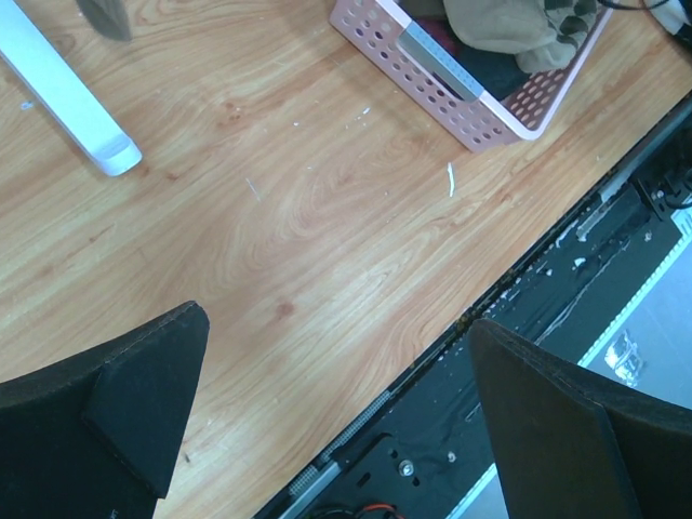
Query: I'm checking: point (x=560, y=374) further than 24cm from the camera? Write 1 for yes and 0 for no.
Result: 0
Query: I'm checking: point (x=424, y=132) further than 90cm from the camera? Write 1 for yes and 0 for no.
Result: 0
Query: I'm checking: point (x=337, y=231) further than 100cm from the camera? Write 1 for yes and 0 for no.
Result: 0
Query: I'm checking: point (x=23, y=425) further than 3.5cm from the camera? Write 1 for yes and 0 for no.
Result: 1
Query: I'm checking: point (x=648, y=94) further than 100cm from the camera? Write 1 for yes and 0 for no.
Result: 0
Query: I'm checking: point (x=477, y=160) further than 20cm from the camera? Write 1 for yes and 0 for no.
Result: 1
